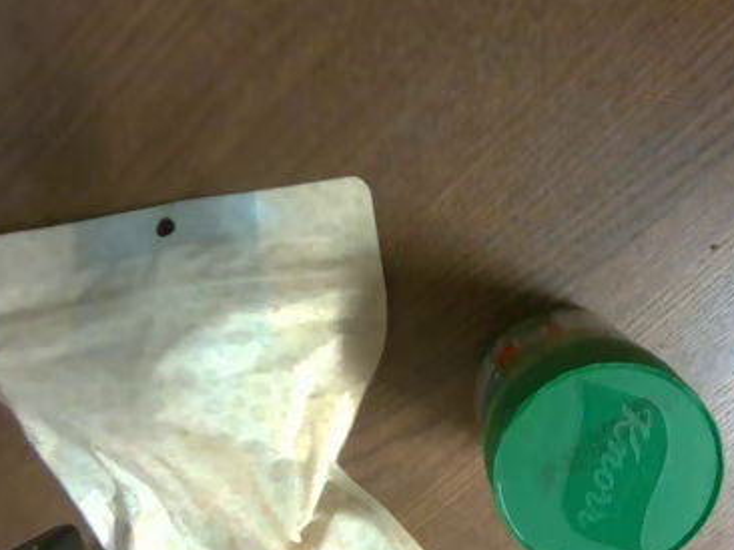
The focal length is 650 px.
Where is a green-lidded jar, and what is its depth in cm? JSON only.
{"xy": [604, 444], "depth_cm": 18.2}
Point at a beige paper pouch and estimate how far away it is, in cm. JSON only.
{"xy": [175, 322], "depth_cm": 22.9}
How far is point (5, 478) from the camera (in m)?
0.274
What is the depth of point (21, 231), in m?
0.252
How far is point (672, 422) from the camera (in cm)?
18.0
